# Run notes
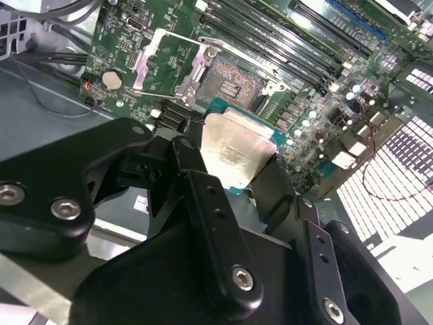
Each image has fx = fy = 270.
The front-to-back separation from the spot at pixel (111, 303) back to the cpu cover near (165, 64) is 9 in.
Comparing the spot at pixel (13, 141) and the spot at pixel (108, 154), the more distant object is the spot at pixel (13, 141).
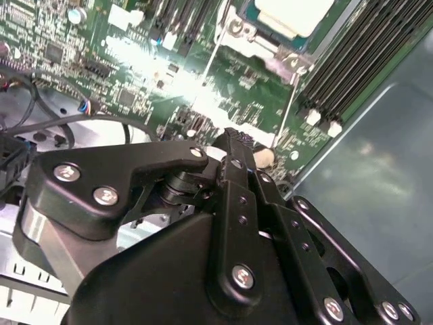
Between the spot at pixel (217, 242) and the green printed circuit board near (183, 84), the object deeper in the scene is the green printed circuit board near (183, 84).
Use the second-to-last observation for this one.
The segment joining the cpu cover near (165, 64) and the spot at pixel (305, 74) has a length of 6 in.
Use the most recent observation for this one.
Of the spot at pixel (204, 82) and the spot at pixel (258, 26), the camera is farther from the spot at pixel (204, 82).
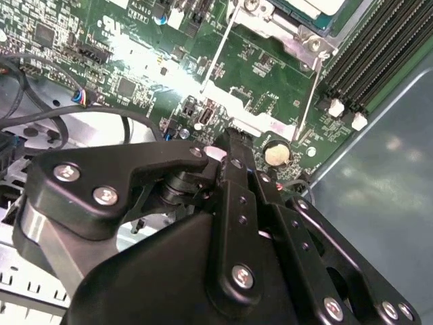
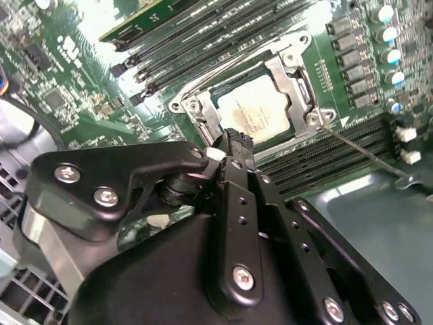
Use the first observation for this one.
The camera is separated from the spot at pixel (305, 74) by 11 in.
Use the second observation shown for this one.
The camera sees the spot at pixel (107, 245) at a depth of 3 in.
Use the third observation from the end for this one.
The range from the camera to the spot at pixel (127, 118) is 8 in.
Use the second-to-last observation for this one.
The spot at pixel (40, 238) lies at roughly 3 in from the camera.
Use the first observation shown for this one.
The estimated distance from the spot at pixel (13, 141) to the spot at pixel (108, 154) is 8 in.
